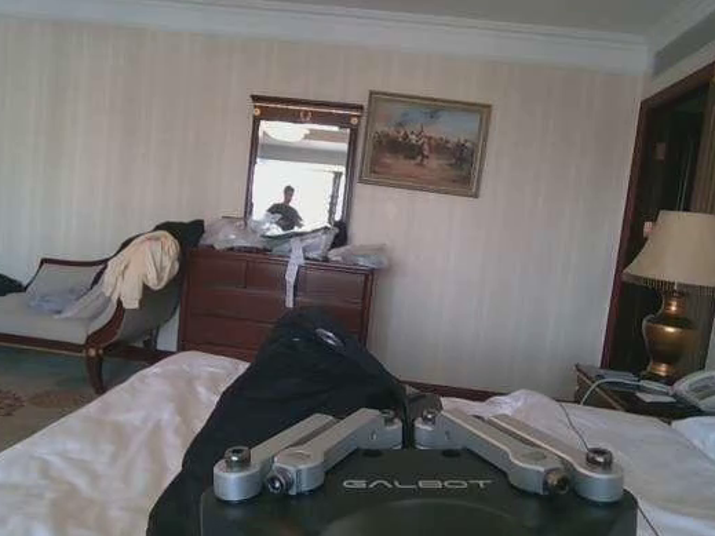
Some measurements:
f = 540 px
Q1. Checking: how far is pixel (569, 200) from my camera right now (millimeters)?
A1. 3573

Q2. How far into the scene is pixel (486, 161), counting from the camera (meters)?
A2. 3.609

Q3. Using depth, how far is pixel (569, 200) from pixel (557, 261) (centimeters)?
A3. 41.3

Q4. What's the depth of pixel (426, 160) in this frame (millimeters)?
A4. 3631

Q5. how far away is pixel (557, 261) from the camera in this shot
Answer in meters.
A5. 3.609

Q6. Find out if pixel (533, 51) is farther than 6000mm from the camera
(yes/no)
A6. no

